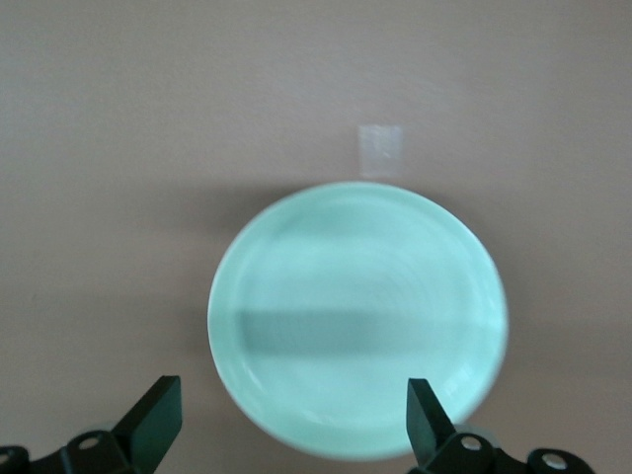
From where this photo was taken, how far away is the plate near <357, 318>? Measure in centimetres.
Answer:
25.9
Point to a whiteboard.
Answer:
not found
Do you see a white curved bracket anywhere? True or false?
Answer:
false
